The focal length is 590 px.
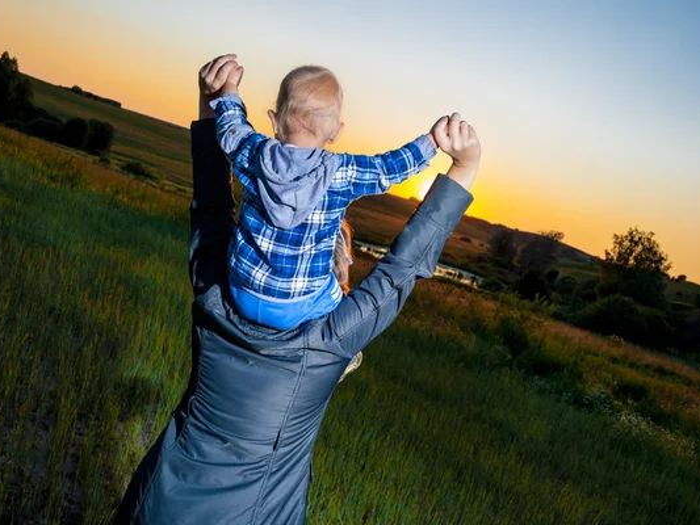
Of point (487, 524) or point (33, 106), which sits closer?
point (487, 524)

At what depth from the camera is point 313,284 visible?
1347mm

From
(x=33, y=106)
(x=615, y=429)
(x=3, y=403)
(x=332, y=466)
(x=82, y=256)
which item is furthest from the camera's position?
(x=33, y=106)

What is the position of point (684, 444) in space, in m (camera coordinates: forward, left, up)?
(10.58, -5.96, -3.24)

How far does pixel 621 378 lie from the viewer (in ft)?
52.1

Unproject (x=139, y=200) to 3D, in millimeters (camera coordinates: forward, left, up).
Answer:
(16661, 6035, 1792)

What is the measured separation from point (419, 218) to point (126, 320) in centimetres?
352

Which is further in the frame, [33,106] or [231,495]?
[33,106]

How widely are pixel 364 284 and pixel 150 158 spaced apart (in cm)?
7323

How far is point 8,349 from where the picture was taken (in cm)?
318

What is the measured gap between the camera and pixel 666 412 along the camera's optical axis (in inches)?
538

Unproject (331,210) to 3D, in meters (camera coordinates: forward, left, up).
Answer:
(1.31, 0.04, 0.12)

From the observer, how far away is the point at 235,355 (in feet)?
4.33

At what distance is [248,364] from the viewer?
1.31m

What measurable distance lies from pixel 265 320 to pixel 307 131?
1.46 ft

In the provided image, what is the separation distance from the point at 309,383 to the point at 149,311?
408 centimetres

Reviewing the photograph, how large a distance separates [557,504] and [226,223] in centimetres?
454

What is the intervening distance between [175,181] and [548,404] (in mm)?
48733

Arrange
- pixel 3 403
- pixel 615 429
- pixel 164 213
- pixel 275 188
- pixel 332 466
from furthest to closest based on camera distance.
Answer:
pixel 164 213 > pixel 615 429 > pixel 332 466 > pixel 3 403 > pixel 275 188

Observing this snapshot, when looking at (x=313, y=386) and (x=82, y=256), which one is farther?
(x=82, y=256)

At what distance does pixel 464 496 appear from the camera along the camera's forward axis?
441 cm

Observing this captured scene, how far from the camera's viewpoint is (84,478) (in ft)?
8.83

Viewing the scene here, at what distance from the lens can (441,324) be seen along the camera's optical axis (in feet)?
47.8
